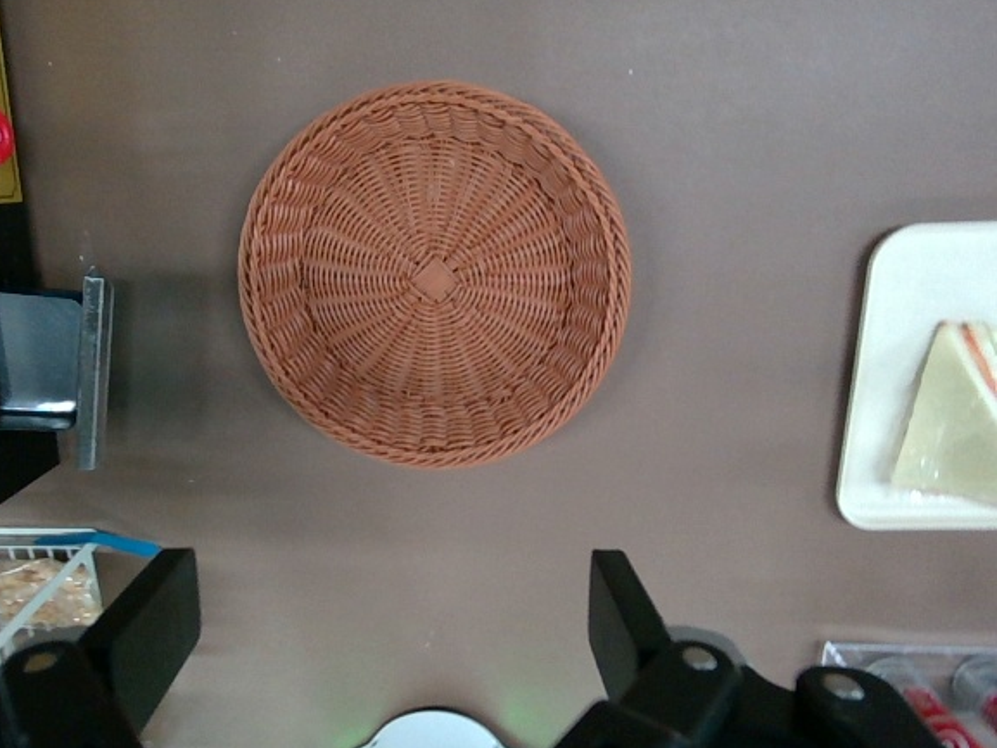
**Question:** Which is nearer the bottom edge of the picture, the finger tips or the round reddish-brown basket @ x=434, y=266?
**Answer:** the finger tips

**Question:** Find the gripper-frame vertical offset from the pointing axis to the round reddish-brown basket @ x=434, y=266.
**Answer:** up 0.052 metres

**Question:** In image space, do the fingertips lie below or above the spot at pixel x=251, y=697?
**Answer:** above

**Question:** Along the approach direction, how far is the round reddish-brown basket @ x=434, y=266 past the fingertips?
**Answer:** 0.384 metres

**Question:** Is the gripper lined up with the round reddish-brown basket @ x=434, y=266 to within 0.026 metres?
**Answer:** no

